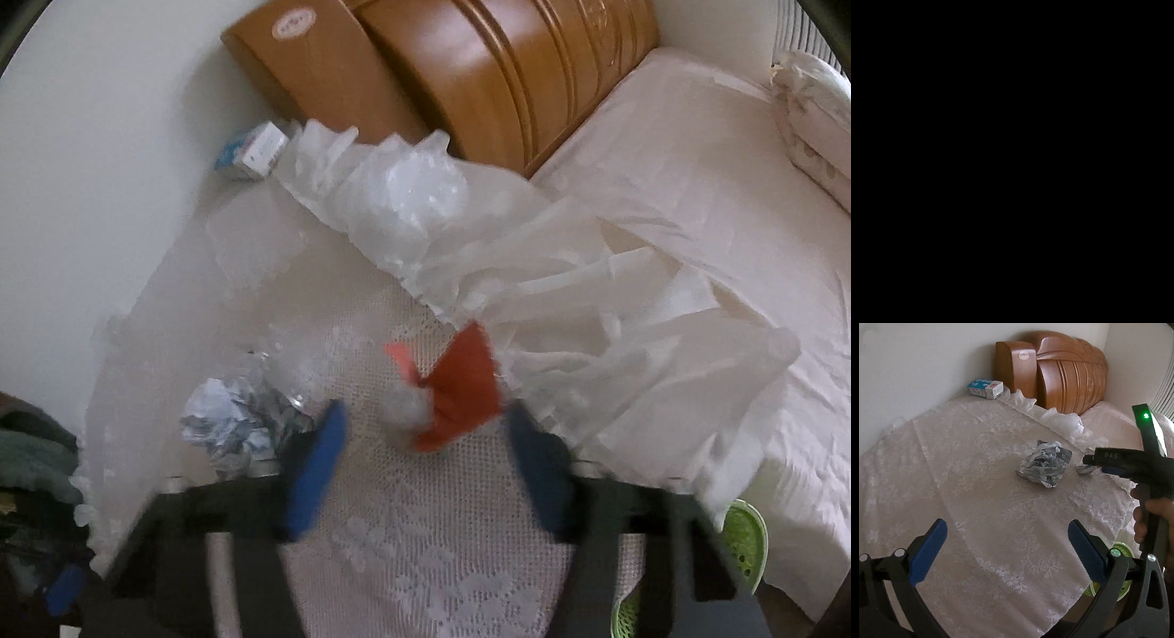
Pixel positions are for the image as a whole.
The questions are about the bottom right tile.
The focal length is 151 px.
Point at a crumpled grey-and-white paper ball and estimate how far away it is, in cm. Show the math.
Location: (1044, 464)
Edges: (1029, 454), (1064, 471)
Span in the image = sqrt((1064 - 1029)^2 + (471 - 454)^2) = 39 px
Real span ≈ 6.5 cm
Depth = focal length * real span / span in the image = 151 * 6.5 / 39 = 25.2 cm
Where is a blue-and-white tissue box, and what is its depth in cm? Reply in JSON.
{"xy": [985, 387], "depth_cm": 39.2}
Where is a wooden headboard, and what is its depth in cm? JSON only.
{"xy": [1071, 372], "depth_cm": 56.2}
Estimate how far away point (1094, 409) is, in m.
1.042
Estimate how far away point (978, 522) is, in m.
0.214
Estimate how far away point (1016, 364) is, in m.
0.378
